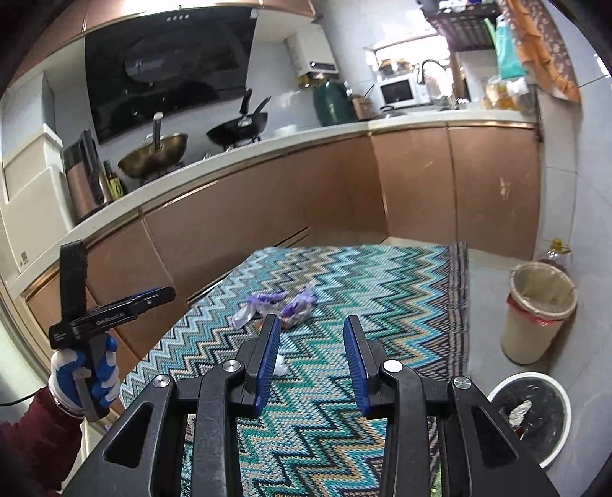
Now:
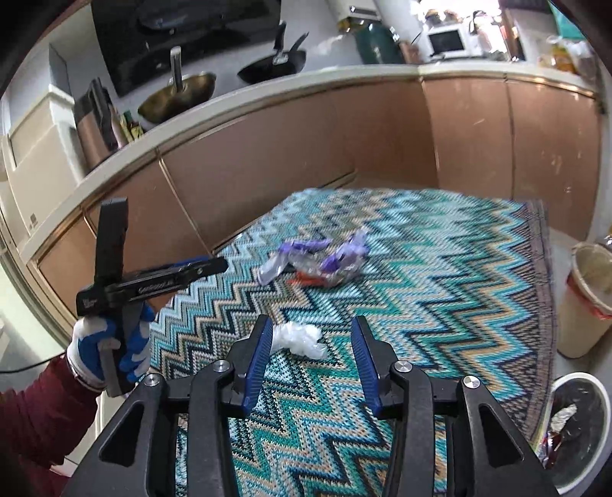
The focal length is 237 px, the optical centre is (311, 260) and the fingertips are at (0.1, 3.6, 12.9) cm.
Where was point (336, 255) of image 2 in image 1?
[291, 304]
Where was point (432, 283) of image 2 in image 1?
[364, 319]
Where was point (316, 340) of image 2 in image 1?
[280, 363]
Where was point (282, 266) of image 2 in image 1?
[251, 314]
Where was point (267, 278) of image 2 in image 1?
[240, 324]
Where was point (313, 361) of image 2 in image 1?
[280, 379]
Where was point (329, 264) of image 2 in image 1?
[287, 311]
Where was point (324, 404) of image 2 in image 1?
[290, 406]
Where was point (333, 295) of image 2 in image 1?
[291, 333]
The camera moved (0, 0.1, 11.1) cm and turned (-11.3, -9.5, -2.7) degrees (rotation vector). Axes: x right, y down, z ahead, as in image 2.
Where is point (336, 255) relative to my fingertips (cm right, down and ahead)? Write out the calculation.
Same point in image 1: (291, 304)
Lens distortion: small
With the camera's turn undone = (291, 304) rotated by (11.3, 9.5, 2.7) degrees = (330, 257)
Parallax in x = 330 − 336 = -6 px, too small to triangulate
Depth by eye ≈ 31.4 cm
Right of the camera = (x − centre x) × depth ÷ focal length = (336 − 311) × 31.4 ÷ 237 = 3.3 cm
Down from the camera = (y − centre y) × depth ÷ focal length = (255 − 260) × 31.4 ÷ 237 = -0.7 cm
From the fingertips = (right, down, depth) − fingertips = (3.3, -0.7, 31.4) − (0.1, 3.6, 12.9) = (3.2, -4.3, 18.5) cm
Is that point where the fingertips would close? no
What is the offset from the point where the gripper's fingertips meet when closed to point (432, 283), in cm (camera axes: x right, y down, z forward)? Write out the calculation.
Same point in image 1: (364, 319)
Lens distortion: too large to triangulate
Depth by eye ≈ 25.9 cm
Right of the camera ≈ 14.6 cm
Down from the camera ≈ 2.7 cm
From the fingertips = (right, down, depth) − fingertips = (14.6, 2.7, 25.9) − (0.1, 3.6, 12.9) = (14.5, -0.9, 13.0) cm
Is that point where the fingertips would close? no
